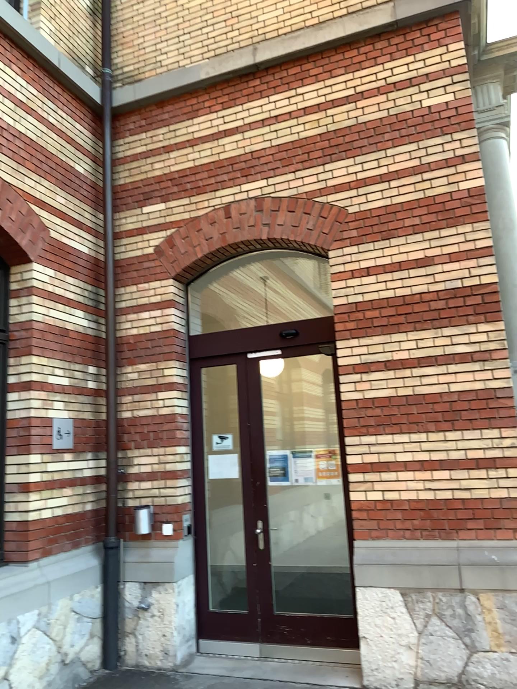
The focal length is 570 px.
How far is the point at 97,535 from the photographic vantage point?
15.5ft

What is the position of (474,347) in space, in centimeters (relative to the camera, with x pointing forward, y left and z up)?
(429, -163, -8)

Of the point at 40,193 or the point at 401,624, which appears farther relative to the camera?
the point at 40,193

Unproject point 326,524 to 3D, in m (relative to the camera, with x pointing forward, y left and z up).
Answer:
(4.87, -0.58, -1.60)

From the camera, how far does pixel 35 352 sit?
4.66 metres

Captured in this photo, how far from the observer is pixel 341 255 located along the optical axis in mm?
4777

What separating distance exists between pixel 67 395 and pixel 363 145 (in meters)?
3.31

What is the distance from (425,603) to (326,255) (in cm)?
277

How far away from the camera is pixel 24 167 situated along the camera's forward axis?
184 inches

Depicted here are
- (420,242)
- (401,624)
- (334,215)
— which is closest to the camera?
(401,624)

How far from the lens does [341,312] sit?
4.72m

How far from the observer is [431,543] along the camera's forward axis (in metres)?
4.13

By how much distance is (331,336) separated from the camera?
4754 millimetres

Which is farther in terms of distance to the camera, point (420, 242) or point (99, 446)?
point (99, 446)

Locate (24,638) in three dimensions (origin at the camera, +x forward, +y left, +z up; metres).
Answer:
(3.88, 1.58, -2.04)

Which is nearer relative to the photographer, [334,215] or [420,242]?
[420,242]

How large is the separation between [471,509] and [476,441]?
0.48m

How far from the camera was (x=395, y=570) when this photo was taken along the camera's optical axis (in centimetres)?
414

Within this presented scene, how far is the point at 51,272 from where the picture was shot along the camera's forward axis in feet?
15.9

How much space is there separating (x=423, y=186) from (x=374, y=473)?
232cm

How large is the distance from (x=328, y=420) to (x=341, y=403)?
1.35 feet

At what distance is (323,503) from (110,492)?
1812 mm

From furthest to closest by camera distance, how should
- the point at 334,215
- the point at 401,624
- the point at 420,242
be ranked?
the point at 334,215 > the point at 420,242 > the point at 401,624
